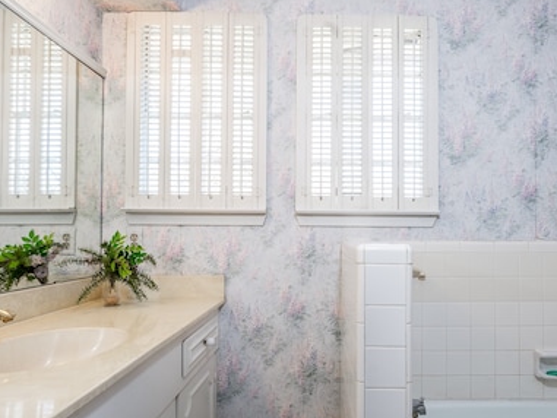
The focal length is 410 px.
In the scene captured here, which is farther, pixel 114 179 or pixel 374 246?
pixel 114 179

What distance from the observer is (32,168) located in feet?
5.58

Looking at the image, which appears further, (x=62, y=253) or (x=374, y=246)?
(x=62, y=253)

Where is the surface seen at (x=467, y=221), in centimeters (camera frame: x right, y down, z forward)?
(95, 6, 196)

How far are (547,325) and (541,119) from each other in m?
1.02

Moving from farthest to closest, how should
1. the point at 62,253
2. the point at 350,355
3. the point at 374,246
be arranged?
the point at 62,253
the point at 350,355
the point at 374,246

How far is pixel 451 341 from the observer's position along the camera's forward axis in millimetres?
1864

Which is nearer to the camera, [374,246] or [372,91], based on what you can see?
[374,246]

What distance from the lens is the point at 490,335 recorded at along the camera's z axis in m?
1.85

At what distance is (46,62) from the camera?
1.78 metres

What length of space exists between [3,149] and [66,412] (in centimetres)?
112

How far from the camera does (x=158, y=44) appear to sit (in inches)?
85.3

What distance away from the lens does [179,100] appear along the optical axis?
2.13 metres

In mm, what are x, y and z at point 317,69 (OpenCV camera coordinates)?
(208, -691, 2070)

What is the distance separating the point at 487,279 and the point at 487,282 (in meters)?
0.01

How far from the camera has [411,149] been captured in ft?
6.52

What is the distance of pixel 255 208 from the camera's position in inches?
80.5

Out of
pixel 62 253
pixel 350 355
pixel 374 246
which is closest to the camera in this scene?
pixel 374 246

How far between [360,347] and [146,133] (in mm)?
1550

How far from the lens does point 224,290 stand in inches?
81.2

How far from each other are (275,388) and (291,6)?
75.3 inches

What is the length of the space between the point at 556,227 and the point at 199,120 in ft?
6.08

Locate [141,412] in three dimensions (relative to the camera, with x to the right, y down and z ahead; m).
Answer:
(-0.37, 0.55, 1.13)
